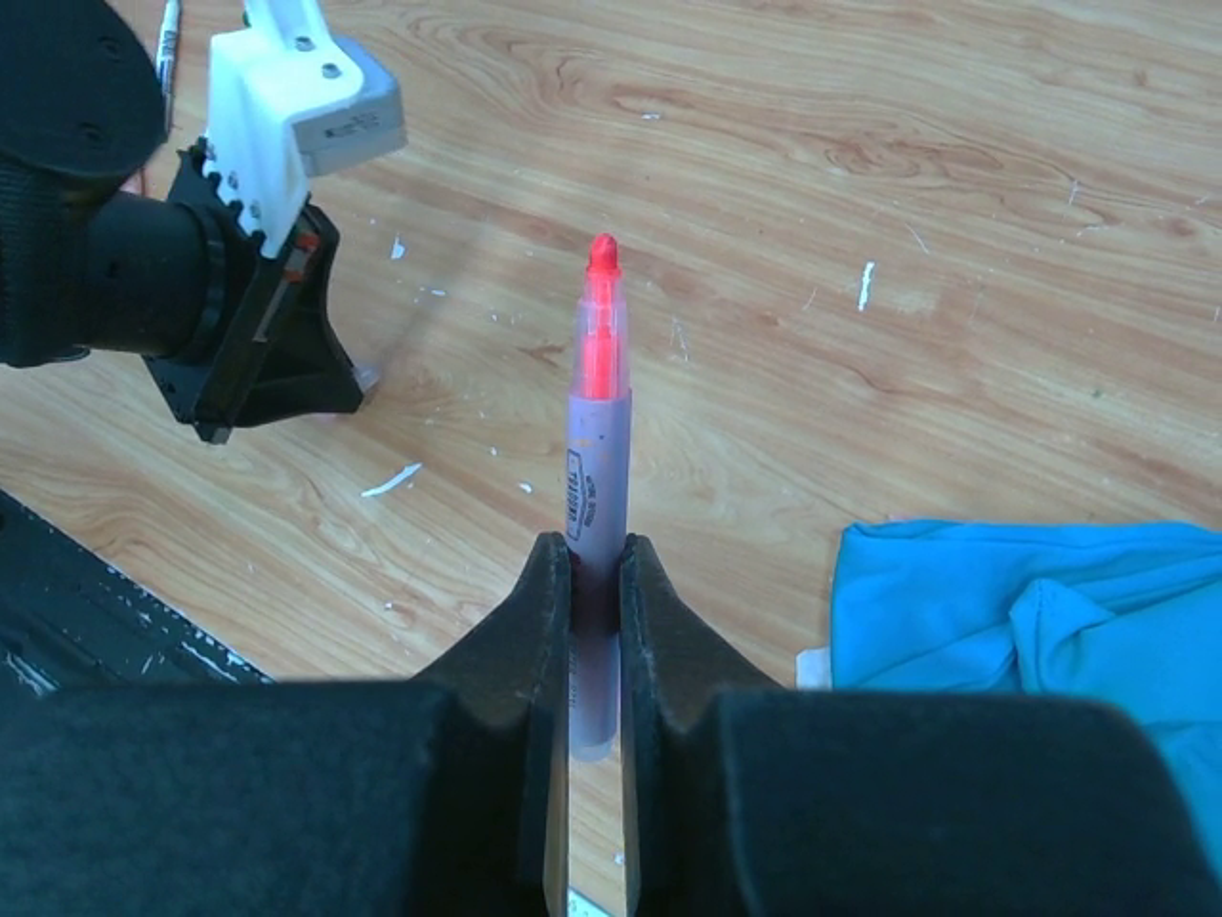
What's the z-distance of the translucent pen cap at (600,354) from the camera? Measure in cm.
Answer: Approximately 11.9 cm.
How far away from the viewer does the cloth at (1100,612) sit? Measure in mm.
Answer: Approximately 247 mm.
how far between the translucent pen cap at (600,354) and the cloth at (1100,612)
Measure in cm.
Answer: Approximately 22.2 cm.
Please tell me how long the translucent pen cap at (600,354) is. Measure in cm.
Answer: Approximately 2.6 cm.
